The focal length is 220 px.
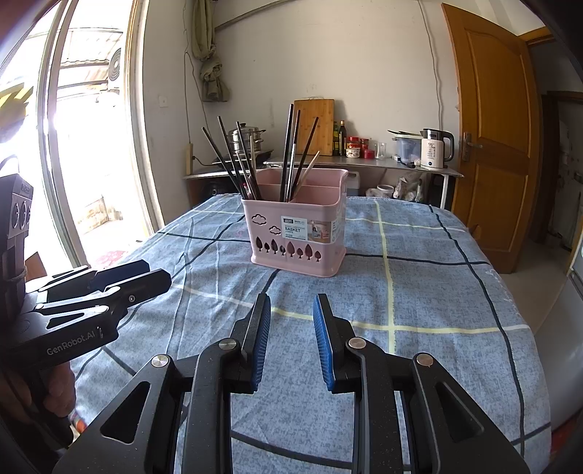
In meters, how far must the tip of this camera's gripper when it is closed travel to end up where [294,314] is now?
0.141

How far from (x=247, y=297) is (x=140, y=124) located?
1.436 m

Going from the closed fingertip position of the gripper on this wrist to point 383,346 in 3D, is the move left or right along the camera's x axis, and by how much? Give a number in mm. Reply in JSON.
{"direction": "right", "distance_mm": 96}

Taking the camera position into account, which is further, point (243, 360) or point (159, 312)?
point (159, 312)

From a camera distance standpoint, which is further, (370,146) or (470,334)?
(370,146)

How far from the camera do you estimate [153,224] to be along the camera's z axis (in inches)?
53.63

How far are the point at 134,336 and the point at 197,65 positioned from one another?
1931 mm

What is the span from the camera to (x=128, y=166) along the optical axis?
1.176 m

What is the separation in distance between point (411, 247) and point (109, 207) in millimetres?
4205

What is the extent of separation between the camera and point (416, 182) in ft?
4.351

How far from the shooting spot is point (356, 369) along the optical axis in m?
0.068

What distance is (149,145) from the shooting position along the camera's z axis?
1124 mm

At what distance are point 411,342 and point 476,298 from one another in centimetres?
13.7

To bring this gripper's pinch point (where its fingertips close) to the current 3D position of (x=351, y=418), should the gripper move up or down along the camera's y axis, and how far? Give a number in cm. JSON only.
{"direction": "down", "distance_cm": 10.9}

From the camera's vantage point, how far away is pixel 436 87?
3.495 feet

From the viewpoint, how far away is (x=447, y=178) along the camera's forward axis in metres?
1.008

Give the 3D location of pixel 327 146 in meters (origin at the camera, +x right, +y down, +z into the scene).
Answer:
(0.264, -0.702, 1.485)

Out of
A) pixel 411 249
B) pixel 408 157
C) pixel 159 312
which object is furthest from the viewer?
pixel 408 157

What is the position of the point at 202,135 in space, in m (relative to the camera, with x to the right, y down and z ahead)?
(-0.690, -0.869, 1.529)

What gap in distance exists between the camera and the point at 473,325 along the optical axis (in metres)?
0.194

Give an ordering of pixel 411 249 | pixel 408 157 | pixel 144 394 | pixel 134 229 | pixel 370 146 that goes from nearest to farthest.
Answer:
pixel 144 394, pixel 411 249, pixel 408 157, pixel 370 146, pixel 134 229

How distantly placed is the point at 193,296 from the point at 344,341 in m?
0.272

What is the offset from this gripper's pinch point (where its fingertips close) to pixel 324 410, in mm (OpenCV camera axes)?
(28, 105, 23)

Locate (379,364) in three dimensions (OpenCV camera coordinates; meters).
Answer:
(0.030, 0.040, 0.064)

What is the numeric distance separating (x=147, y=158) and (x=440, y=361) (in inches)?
62.83

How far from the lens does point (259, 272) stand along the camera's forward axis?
340 millimetres
